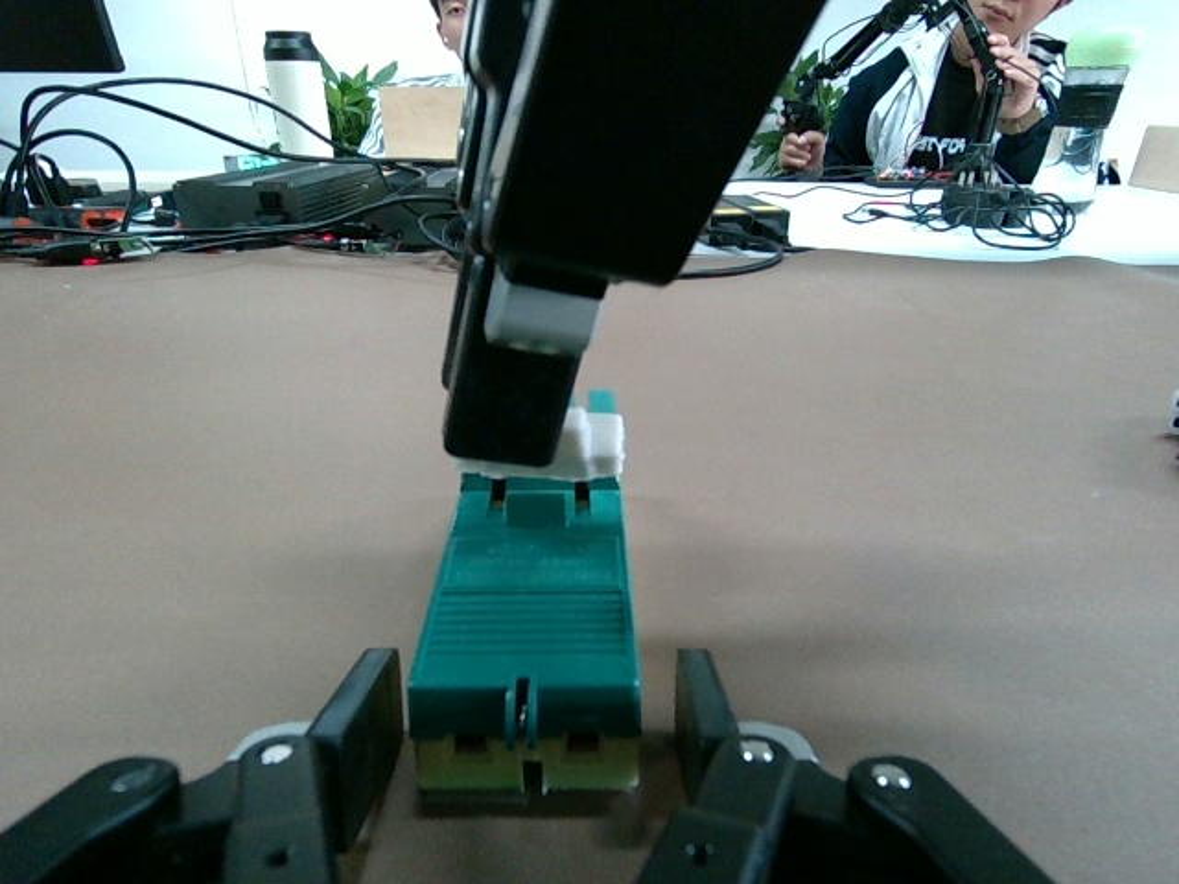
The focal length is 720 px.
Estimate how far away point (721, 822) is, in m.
0.090
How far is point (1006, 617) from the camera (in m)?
0.191
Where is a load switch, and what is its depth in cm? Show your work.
Pixel: (525, 638)
Edge pixels: (419, 639), (636, 639)
Apparent size = 636 − 419 = 217 px
Physical size ≈ 4.3 cm
Depth = focal length × physical size / apparent size = 720 × 4.3 / 217 = 14.3 cm
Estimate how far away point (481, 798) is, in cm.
14.1
